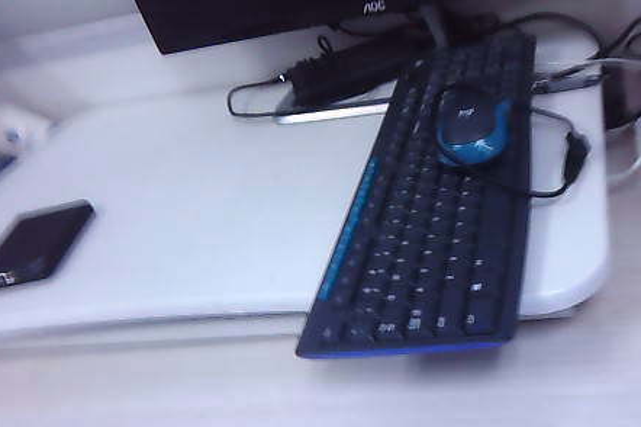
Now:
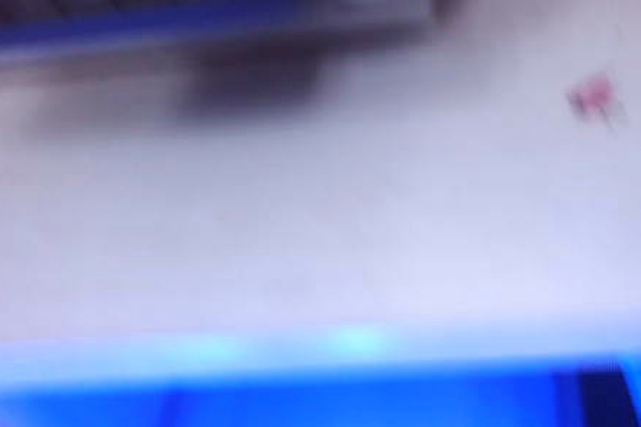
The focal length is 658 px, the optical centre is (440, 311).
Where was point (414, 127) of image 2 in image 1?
[563, 392]
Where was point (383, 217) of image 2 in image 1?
out of view
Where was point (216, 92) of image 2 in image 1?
[438, 360]
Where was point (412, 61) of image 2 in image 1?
[561, 344]
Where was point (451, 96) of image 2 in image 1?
[587, 371]
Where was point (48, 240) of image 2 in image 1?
out of view
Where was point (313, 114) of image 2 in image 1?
[499, 378]
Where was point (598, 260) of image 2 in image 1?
out of view
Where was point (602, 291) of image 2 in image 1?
out of view
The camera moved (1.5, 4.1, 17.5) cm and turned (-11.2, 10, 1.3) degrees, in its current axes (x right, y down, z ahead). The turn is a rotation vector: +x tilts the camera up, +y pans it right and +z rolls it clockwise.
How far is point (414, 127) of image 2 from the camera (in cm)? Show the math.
In image 1: (563, 392)
Lens distortion: small
With the camera's turn undone = (563, 392) rotated by (11.2, -10, -1.3) degrees = (446, 261)
Disparity in y = 261 - 127 = 134 px
Pixels from centre = 261 - 311 = -50 px
Depth = (focal length · move down - pixels from centre · move ahead) / disparity = (658 · 4.1 - (-50) · 17.5) / 134 = (2697.8 - (-875)) / 134 = 3572.8 / 134 = 26.7 cm
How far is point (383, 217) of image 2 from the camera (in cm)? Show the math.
In image 1: out of view, so can't triangulate
Depth by eye ≈ 24.7 cm
